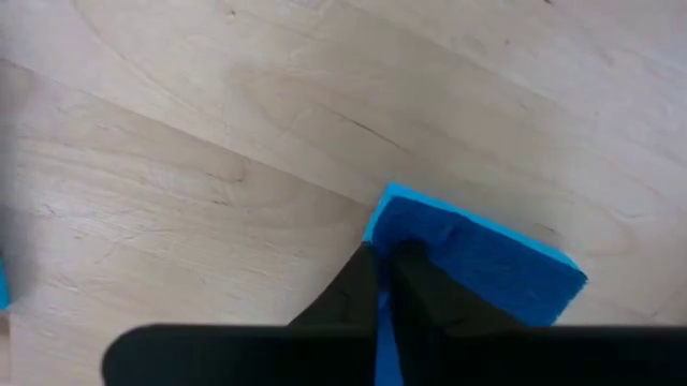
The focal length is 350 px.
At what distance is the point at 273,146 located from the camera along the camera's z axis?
0.085 m

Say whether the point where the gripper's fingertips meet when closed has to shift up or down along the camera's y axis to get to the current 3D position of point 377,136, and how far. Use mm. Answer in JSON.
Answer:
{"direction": "up", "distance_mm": 33}

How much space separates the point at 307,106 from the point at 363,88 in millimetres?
14

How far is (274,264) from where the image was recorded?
8.9 centimetres

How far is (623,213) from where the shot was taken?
0.096 metres

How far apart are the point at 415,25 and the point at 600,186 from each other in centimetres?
6.6

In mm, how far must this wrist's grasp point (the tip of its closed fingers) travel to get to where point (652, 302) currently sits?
89

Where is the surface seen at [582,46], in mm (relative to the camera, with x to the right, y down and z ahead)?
(54, -34, 78)

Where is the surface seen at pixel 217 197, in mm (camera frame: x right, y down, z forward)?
(-33, 1, 90)

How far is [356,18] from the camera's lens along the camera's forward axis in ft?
0.242

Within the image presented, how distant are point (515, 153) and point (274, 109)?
0.201ft

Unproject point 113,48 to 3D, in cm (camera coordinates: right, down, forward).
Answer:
(-5.1, -3.2, 7.5)

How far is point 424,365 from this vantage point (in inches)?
2.61

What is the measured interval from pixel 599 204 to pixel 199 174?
10.8 centimetres

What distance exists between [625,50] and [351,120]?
6.5cm

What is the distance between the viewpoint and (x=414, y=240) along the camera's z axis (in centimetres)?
9.8

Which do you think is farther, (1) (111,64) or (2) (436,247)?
(2) (436,247)

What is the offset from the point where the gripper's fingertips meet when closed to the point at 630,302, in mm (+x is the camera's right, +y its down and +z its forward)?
(81, 16, 0)

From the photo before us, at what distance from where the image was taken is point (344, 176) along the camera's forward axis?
0.089 meters

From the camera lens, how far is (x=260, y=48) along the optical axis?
0.076 m

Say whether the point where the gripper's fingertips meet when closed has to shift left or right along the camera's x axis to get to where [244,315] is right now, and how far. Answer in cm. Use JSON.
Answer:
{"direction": "left", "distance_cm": 3.8}

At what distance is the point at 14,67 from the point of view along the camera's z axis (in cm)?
7.5

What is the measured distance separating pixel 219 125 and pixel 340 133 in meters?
0.029
